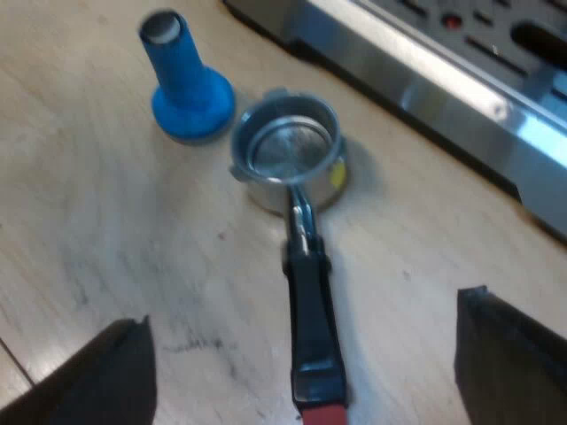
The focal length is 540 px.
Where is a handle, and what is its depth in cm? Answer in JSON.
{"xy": [317, 367], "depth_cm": 24.6}
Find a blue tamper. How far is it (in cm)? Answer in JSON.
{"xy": [193, 96], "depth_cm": 31.1}
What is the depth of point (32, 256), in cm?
31.2
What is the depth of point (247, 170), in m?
0.276
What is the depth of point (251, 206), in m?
0.313
